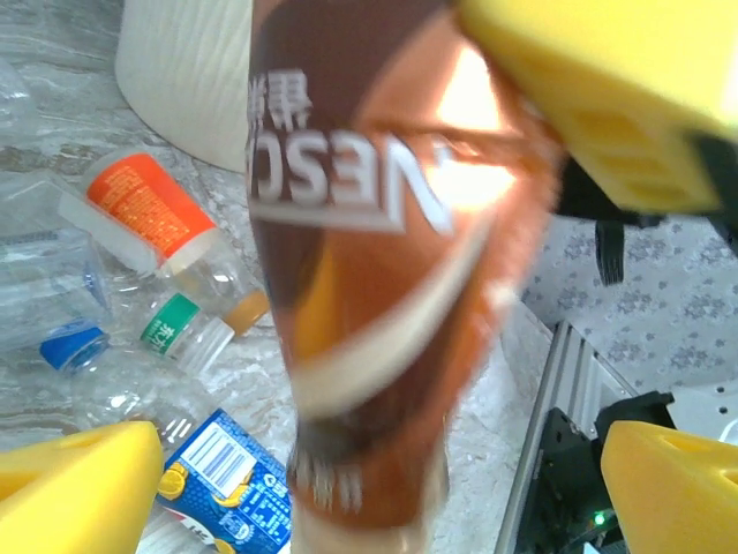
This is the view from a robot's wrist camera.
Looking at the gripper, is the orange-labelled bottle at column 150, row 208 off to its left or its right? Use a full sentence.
Measured against the claw, the orange-labelled bottle at column 150, row 208 lies left.
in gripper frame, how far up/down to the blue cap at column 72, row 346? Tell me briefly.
Move 7.0 cm down.
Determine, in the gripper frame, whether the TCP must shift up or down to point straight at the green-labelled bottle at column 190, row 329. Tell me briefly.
Move down.
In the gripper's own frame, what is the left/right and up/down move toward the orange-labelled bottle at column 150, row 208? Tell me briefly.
Go 16.2 cm to the left and 2.1 cm down.
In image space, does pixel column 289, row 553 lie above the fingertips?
No.
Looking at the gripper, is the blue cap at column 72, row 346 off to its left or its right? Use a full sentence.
Measured against the claw, the blue cap at column 72, row 346 lies left.
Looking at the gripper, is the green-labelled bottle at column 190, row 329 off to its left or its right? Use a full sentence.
Measured against the claw, the green-labelled bottle at column 190, row 329 lies left.
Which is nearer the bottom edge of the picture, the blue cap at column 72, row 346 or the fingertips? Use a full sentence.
The fingertips are closer to the bottom edge than the blue cap at column 72, row 346.
